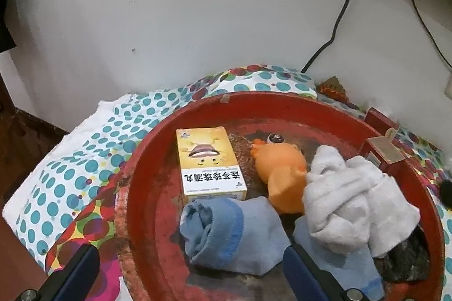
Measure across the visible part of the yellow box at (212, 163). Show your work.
True size: about 5.1 cm
Opposite edges: (179, 166), (237, 161)
Size in the image = sqrt((237 - 179)^2 + (166 - 161)^2) = 58 px
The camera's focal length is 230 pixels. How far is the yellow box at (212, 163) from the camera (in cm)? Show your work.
Distance from the camera = focal length * true size / size in the image = 230 * 5.1 / 58 = 20.2 cm
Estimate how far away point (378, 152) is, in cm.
19.3
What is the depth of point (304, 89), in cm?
32.8
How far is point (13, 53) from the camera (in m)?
0.968
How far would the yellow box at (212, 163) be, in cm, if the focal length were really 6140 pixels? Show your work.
Distance from the camera = focal length * true size / size in the image = 6140 * 5.1 / 58 = 539.9 cm
